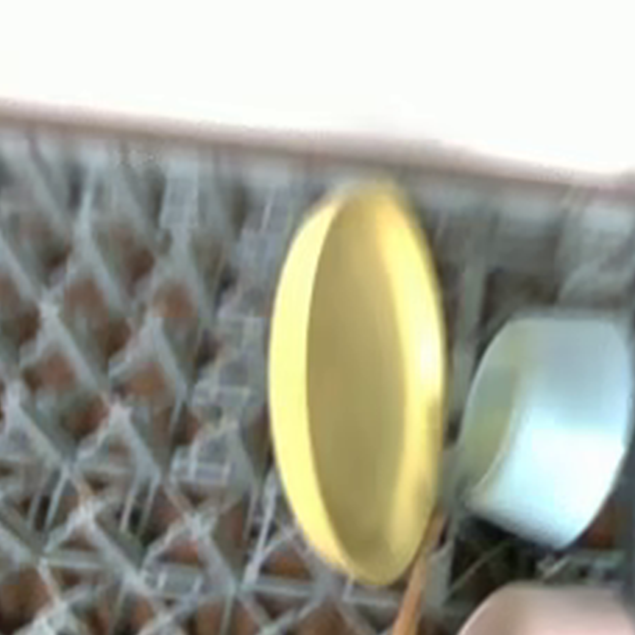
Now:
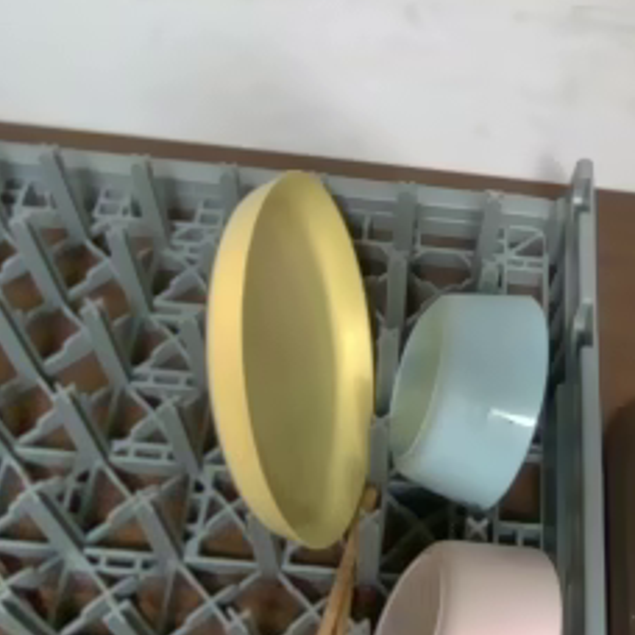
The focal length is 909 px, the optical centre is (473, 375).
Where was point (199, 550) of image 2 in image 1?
[258, 574]
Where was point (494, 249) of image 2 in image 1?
[578, 258]
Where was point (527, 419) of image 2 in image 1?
[610, 447]
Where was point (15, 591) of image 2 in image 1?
[73, 611]
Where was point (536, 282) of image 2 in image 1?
[617, 295]
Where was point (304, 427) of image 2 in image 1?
[370, 452]
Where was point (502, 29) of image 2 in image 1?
[588, 25]
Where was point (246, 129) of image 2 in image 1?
[317, 130]
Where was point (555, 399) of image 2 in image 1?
out of view
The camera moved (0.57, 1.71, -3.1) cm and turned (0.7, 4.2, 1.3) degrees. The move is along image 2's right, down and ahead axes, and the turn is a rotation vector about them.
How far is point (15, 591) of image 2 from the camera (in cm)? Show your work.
Same point in image 1: (73, 611)
Lens distortion: small
Without the rotation = (73, 611) rotated by (-0.7, -4.2, -1.3) degrees = (-5, 642)
Parallax in y = 642 - 591 = 51 px
Pixels from centre = 642 - 375 = 267 px
Depth = (focal length * move down - pixels from centre * move ahead) / parallax = (909 * 1.71 - 267 * (-3.1)) / 51 = (1554.39 - (-827.7)) / 51 = 2382.09 / 51 = 46.7 cm
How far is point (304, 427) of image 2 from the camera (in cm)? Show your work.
Same point in image 1: (370, 452)
Lens distortion: small
Without the rotation = (370, 452) rotated by (-0.7, -4.2, -1.3) degrees = (304, 467)
Parallax in y = 467 - 427 = 40 px
Pixels from centre = 467 - 375 = 92 px
Depth = (focal length * move down - pixels from centre * move ahead) / parallax = (909 * 1.71 - 92 * (-3.1)) / 40 = (1554.39 - (-285.2)) / 40 = 1839.59 / 40 = 46.0 cm
